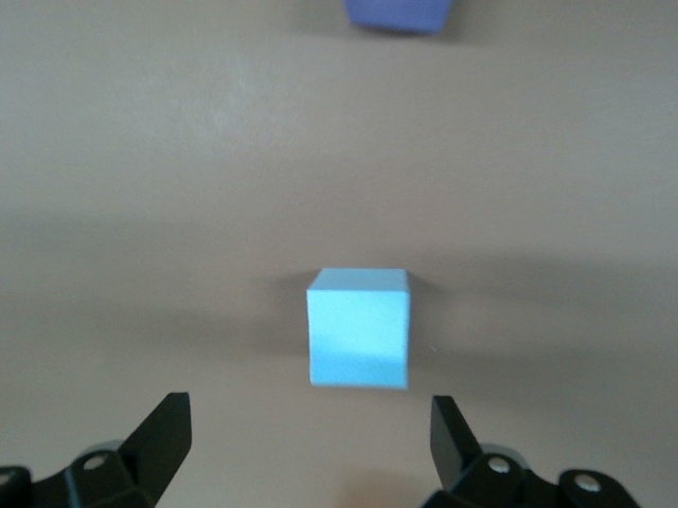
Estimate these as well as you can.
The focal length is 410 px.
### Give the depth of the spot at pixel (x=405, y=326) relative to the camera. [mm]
232

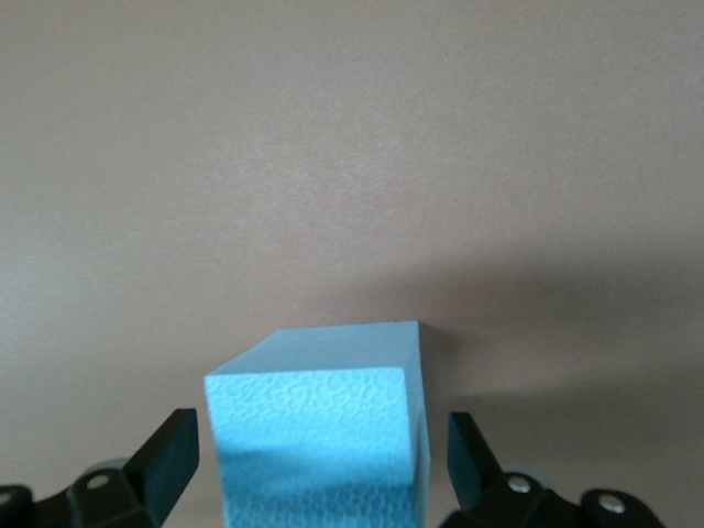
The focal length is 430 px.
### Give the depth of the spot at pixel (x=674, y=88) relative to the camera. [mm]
153

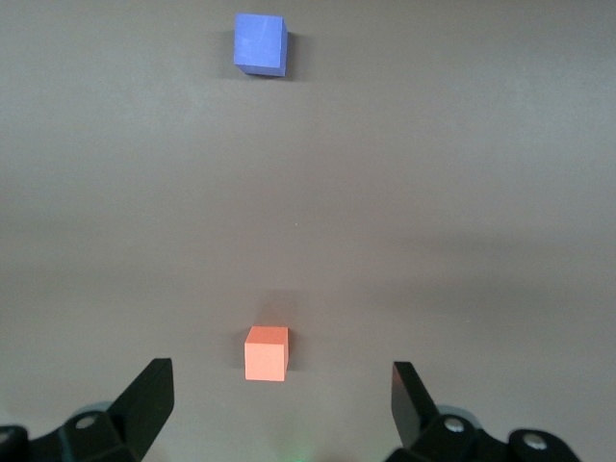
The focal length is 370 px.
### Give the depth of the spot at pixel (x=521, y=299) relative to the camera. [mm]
593

